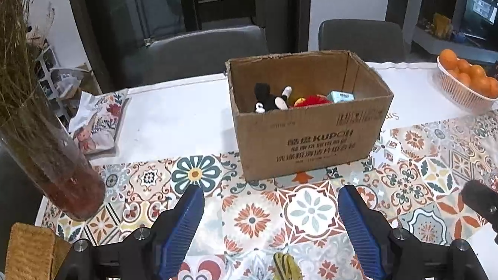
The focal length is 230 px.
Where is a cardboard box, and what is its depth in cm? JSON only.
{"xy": [295, 140], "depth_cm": 31.9}
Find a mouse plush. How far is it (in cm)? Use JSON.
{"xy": [268, 101], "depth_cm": 33.2}
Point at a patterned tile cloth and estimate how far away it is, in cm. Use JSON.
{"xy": [411, 177], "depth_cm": 36.6}
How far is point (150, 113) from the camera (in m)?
0.515
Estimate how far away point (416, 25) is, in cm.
221.6
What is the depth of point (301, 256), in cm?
28.5
